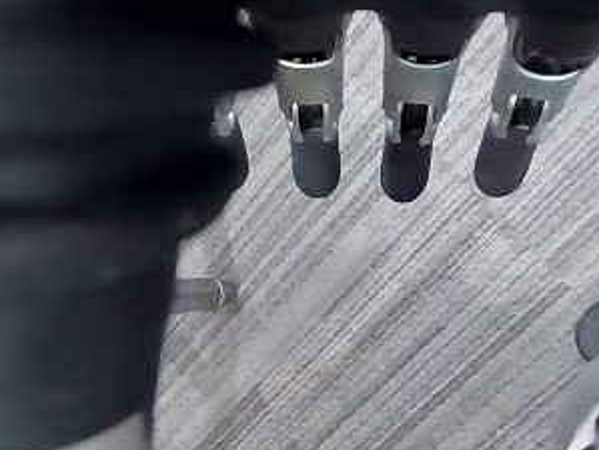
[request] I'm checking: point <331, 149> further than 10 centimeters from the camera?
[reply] yes
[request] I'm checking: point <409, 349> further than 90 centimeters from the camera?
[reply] no
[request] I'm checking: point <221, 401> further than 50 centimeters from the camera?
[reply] yes
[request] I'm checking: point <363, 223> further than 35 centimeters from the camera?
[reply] yes
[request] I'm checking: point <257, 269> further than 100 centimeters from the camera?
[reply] no
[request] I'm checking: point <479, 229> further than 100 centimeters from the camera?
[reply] no
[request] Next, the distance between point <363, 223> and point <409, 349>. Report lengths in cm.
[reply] 13.6
